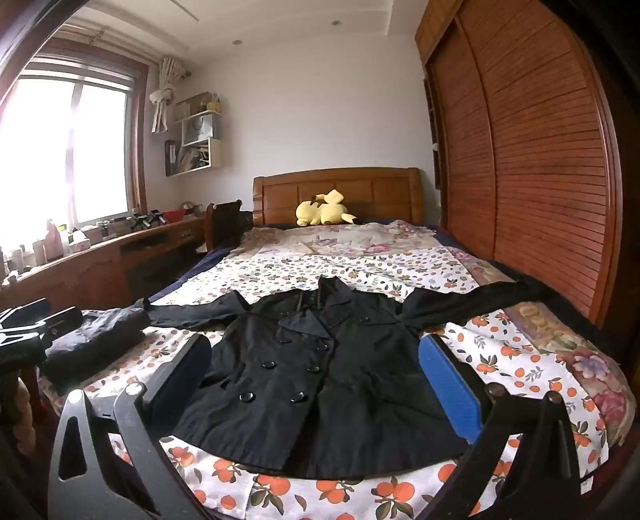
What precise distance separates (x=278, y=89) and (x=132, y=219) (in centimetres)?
173.1

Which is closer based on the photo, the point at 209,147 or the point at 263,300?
the point at 263,300

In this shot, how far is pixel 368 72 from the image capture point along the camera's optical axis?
5.499ft

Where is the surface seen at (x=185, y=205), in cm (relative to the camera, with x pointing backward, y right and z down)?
(-220.2, -128.6, -65.6)

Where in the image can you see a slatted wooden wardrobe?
(520,160)

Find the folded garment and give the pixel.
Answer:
(96, 345)

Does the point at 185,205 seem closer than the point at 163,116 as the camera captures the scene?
No

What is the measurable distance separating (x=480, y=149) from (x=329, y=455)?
1.382 m

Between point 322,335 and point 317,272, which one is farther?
point 317,272

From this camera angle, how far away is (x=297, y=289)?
82.2 centimetres

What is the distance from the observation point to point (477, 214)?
1079mm

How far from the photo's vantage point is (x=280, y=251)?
143.6 centimetres

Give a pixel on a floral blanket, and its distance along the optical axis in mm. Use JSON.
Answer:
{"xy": [339, 245], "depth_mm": 1506}

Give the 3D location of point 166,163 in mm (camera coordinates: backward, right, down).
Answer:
(-1991, -1465, -1075)

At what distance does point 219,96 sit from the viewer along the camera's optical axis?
1.901m

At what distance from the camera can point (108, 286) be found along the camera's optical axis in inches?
41.24

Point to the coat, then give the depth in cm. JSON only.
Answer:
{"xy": [320, 361], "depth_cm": 47.1}

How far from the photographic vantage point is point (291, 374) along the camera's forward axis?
0.424 meters

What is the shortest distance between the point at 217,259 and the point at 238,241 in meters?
0.303

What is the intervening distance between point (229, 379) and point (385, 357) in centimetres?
31.6

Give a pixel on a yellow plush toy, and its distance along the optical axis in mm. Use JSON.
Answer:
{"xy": [323, 209], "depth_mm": 1835}

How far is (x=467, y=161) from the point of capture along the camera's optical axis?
111.6cm

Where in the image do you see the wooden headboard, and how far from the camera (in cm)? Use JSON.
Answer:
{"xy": [360, 192], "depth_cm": 194.0}
